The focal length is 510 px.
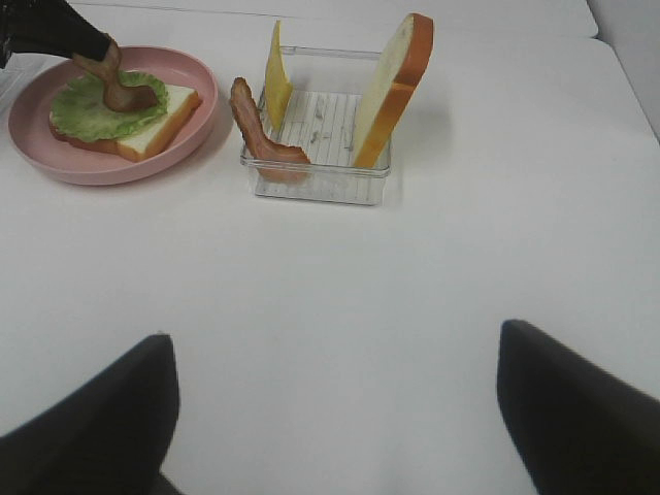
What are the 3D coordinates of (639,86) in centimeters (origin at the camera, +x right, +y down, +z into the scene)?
(33.8, -15.6, 57.0)

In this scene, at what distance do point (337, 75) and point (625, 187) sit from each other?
308mm

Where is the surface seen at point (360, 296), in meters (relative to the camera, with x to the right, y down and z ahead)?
(0.024, 0.054, 0.407)

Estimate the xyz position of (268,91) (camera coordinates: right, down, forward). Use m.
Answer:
(-0.061, -0.135, 0.506)

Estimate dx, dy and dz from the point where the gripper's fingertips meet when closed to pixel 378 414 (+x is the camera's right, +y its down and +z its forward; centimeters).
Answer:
(3.2, 9.3, 22.7)

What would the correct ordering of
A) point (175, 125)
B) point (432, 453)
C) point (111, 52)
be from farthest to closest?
point (175, 125) → point (111, 52) → point (432, 453)

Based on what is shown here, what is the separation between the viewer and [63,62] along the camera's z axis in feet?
1.839

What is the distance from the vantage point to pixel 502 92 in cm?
57.9

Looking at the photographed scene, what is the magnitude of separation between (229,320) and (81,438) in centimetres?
32.0

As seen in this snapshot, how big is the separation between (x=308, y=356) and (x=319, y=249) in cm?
9.9

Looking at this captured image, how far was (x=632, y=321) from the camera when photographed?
15.51 inches

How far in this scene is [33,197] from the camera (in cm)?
47.3

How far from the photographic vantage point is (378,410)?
1.144ft

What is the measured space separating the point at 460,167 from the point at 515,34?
0.863 feet

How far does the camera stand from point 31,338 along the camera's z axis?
38.1cm

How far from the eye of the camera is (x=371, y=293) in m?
0.409

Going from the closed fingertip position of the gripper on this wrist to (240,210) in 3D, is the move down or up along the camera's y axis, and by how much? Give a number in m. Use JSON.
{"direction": "up", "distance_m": 0.047}

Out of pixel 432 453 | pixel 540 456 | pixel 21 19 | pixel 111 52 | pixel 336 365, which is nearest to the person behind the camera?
pixel 540 456

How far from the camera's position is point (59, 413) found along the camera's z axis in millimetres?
84

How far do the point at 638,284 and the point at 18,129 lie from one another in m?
0.569

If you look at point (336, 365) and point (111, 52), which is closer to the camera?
point (336, 365)

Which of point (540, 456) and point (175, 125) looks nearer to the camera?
point (540, 456)

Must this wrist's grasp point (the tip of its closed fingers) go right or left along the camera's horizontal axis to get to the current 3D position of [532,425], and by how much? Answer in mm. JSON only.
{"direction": "right", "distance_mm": 40}

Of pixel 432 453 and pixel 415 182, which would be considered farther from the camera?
pixel 415 182

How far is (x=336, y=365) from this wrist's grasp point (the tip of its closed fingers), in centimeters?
25.7

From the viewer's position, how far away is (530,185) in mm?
487

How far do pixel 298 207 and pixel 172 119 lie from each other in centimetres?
16.5
